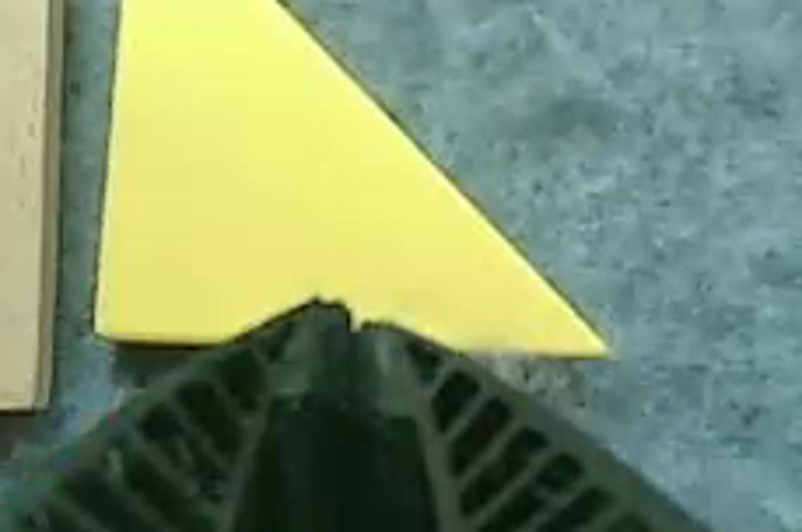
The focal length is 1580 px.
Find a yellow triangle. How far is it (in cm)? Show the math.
Pixel: (264, 183)
Edges: (128, 340), (376, 103)
Size in pixels = √((376 - 128)² + (340 - 103)²) = 343 px
Actual size ≈ 4.5 cm
Depth = focal length × actual size / size in pixels = 1580 × 4.5 / 343 = 20.7 cm
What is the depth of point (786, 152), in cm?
21.9
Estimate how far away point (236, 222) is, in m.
0.209
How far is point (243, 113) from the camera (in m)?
0.212
